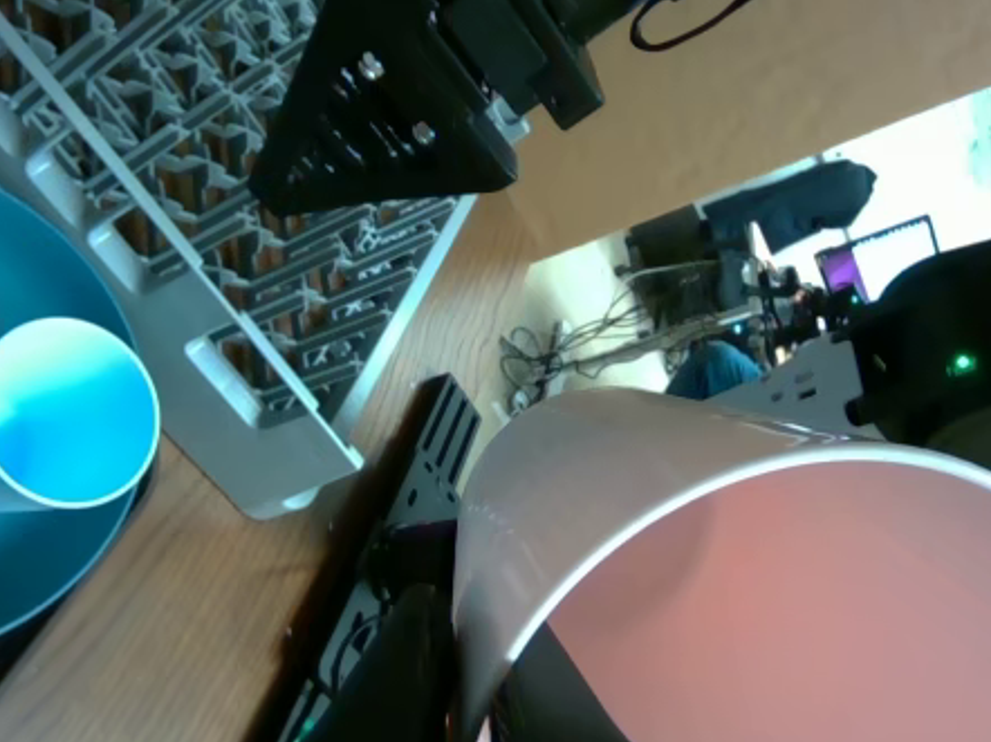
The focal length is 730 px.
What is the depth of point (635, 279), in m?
3.615
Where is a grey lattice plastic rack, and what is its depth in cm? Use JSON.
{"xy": [90, 70], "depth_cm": 41.3}
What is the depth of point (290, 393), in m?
0.382
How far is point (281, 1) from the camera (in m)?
0.555
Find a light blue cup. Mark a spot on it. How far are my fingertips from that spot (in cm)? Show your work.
Where the fingertips would meet: at (450, 622), depth ≈ 9.5 cm
Light blue cup: at (32, 438), depth ≈ 32.9 cm
Forward = object depth − fingertip depth = 32.9 − 9.5 = 23.4 cm
Right of the fingertips ≈ -19.3 cm
Down from the fingertips ≈ 0.0 cm
Straight-line distance = √(forward² + right² + down²) = √(23.4² + (-19.3)² + 0.0²) = 30.3 cm
